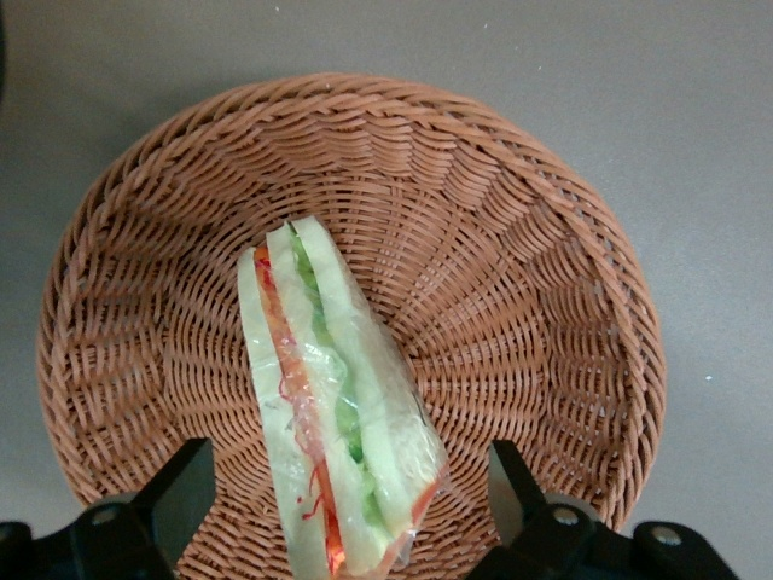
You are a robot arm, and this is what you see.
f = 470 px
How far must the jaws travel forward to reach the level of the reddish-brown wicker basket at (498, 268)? 8.6 centimeters
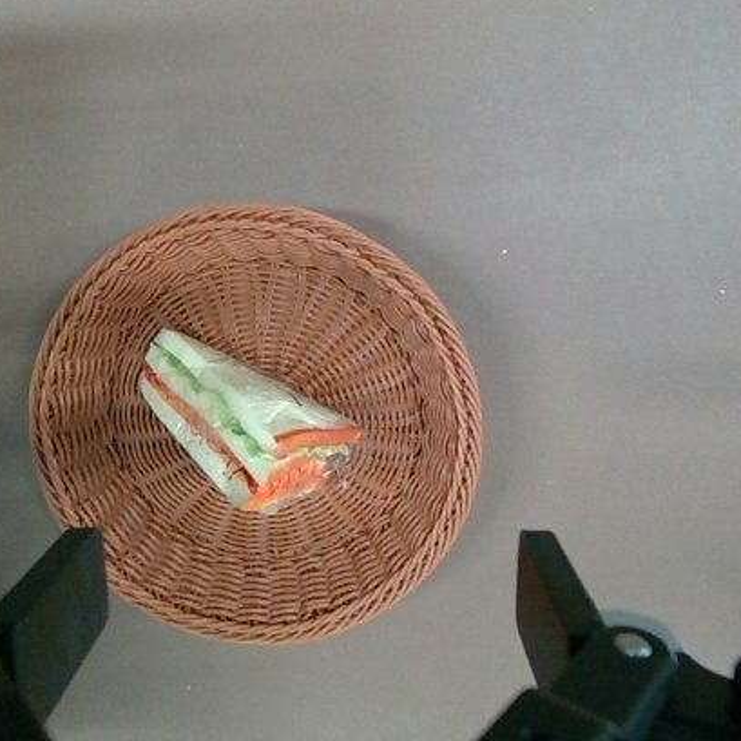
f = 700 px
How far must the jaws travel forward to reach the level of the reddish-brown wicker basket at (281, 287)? 32.0 centimeters
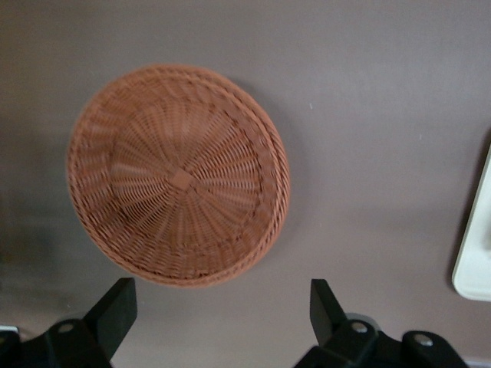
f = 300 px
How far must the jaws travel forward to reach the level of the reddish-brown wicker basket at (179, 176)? 26.6 centimeters
